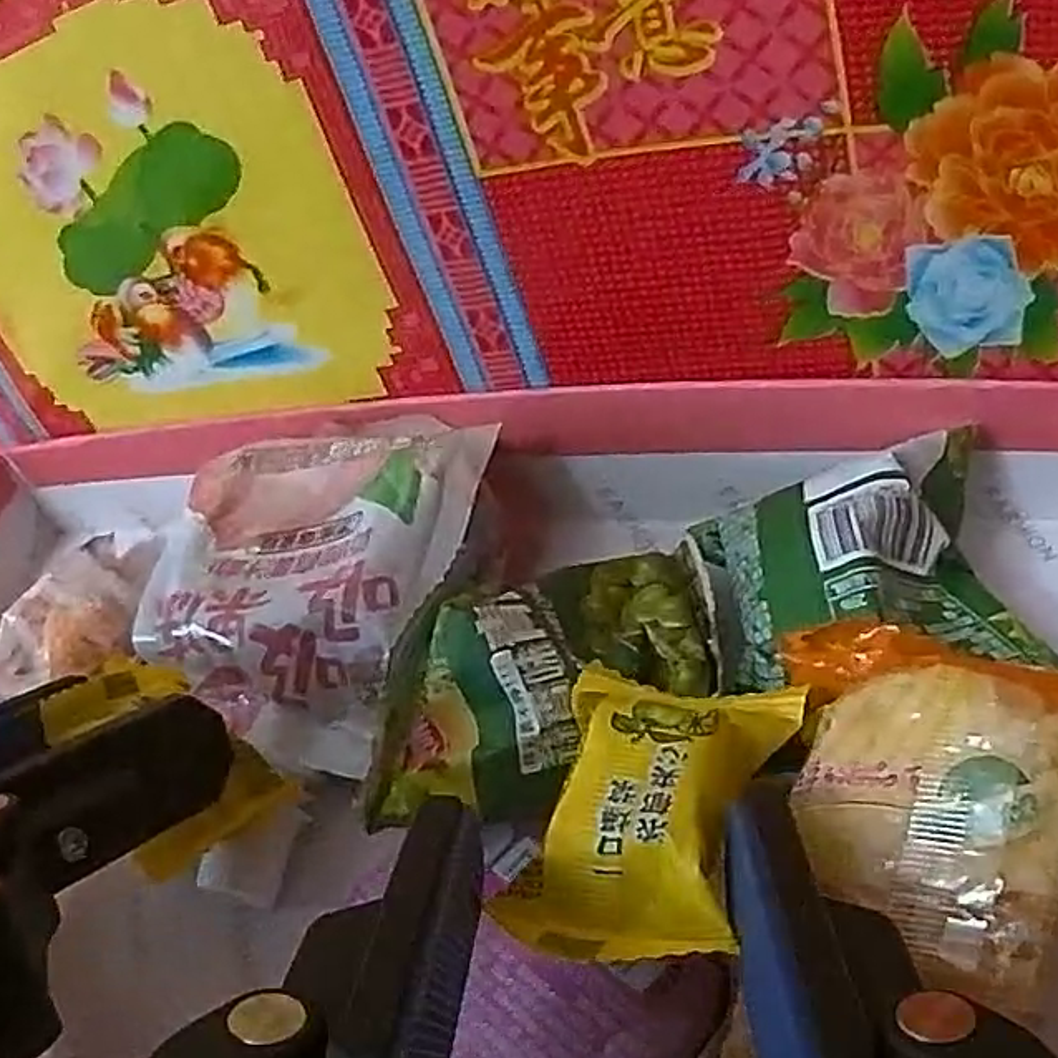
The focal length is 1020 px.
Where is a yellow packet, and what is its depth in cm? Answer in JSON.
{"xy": [622, 883], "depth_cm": 12.0}
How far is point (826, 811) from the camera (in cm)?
12.1
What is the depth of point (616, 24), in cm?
14.3
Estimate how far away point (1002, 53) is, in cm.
13.3
